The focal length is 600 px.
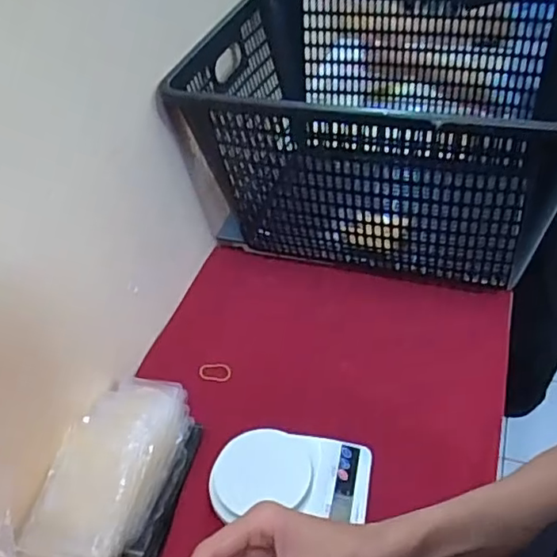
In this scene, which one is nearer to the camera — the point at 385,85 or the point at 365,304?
the point at 365,304

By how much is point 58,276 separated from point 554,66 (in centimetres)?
83.1

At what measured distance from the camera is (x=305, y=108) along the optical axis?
0.701 metres

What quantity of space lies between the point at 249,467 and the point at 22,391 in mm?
270

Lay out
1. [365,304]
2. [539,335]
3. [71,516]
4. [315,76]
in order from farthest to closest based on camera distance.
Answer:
[539,335]
[315,76]
[365,304]
[71,516]

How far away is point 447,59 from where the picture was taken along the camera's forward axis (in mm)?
1025

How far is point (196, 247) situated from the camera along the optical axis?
3.281 feet

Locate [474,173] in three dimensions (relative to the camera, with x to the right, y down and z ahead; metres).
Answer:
(0.236, -0.126, 0.723)

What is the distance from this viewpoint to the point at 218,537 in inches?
15.49

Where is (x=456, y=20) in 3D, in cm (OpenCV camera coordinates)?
(28.9, -41.8, 98.0)

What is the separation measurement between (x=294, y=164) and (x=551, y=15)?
0.492m

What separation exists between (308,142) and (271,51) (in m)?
0.362

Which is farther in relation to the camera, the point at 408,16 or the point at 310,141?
the point at 408,16

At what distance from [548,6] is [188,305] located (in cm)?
71.7

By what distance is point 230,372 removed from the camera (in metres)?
0.858

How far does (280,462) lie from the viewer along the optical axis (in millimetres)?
704

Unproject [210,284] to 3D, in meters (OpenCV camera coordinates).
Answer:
(-0.108, 0.010, 0.957)

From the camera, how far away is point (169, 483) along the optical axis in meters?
0.722

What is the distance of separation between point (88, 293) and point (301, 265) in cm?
35.7

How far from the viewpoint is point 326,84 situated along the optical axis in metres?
1.119

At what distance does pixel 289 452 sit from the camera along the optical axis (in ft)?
2.335

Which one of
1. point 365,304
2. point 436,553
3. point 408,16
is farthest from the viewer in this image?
point 408,16

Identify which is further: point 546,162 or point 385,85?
point 385,85
